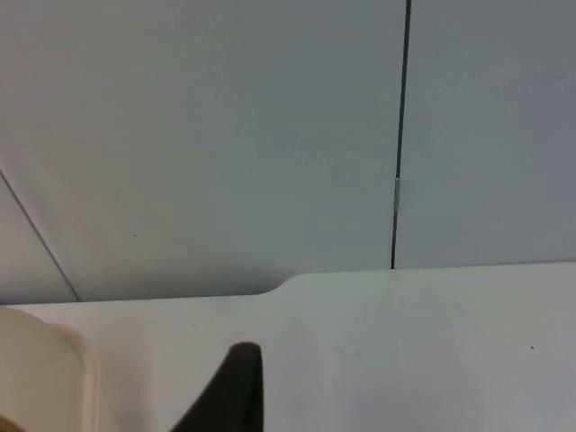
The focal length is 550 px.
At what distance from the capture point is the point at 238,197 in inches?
22.47

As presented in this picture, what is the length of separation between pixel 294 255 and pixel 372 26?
287 millimetres

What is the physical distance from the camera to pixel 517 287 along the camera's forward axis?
0.619 meters

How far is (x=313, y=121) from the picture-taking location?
49.6 cm

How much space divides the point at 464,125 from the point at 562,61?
3.55 inches

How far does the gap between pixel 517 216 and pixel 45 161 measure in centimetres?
48.4

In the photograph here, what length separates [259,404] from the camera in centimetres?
9.9

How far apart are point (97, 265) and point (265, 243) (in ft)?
0.675

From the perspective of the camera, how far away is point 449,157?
0.523 m

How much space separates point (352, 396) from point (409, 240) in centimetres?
18.3

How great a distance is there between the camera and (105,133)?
0.513m

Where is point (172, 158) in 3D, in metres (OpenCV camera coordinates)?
(-0.111, -0.071, 0.534)

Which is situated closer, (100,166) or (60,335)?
(60,335)

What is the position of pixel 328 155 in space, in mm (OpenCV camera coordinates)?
(40, -73, 524)

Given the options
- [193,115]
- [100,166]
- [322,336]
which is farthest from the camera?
[322,336]

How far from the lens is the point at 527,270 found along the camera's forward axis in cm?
63.5

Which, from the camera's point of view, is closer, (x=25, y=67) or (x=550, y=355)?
(x=25, y=67)

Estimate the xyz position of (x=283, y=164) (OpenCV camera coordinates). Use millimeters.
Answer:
(-4, -66, 535)

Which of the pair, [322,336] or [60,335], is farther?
[322,336]

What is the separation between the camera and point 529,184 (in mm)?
549

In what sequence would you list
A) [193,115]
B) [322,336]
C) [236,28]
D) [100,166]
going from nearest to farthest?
[236,28], [193,115], [100,166], [322,336]

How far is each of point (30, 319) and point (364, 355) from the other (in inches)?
12.82

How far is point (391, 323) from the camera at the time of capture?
0.602 metres
